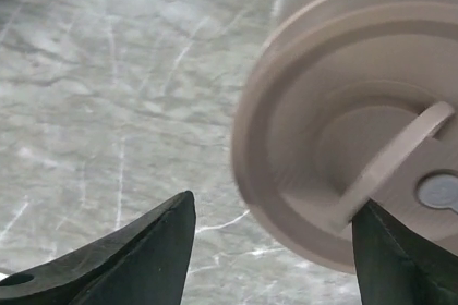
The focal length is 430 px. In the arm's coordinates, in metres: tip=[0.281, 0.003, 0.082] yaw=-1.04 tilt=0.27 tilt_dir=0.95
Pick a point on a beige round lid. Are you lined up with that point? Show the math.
Beige round lid: pixel (402, 90)
Going straight down, the gripper lands at: (275, 180)
Error right in the picture ≈ 0.041 m
Error up in the picture ≈ 0.038 m
Picture right, in the arm's axes = (cos(yaw), sin(yaw)) = (cos(-1.04), sin(-1.04)) = (0.506, -0.862)
Picture up, in the arm's axes = (-sin(yaw), cos(yaw)) = (0.862, 0.506)
Move = error right · picture right + error up · picture up = 0.041 · (0.506, -0.862) + 0.038 · (0.862, 0.506) = (0.054, -0.016) m
New position = tip + move = (0.281, 0.003) + (0.054, -0.016) = (0.335, -0.013) m
Length of the move = √(0.054² + (-0.016)²) = 0.056 m
Lined up (within 0.02 m)? 0.056 ≥ 0.02, so no
